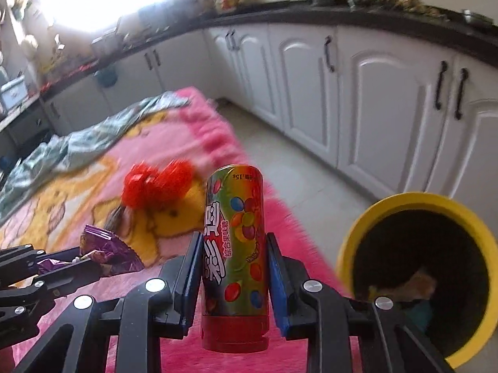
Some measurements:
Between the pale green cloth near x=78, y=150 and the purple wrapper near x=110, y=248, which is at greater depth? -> That would be the pale green cloth.
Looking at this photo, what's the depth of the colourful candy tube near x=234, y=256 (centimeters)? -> 10.0 cm from the camera.
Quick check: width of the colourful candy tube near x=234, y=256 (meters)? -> I'd put it at 0.029 m.
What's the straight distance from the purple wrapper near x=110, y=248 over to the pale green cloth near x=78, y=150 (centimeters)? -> Roughly 49.6 cm.
